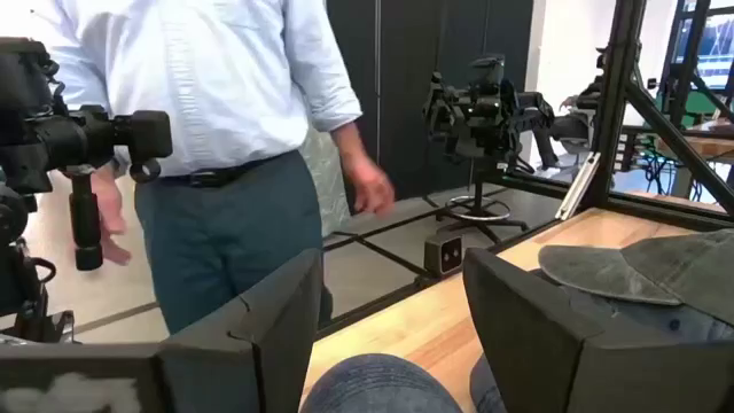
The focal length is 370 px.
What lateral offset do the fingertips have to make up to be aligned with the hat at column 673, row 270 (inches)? right: 9.5 inches
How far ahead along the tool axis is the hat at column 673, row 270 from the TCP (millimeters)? about 170 millimeters
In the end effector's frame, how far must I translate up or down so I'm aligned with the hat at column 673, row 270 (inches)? down: 3.9 inches
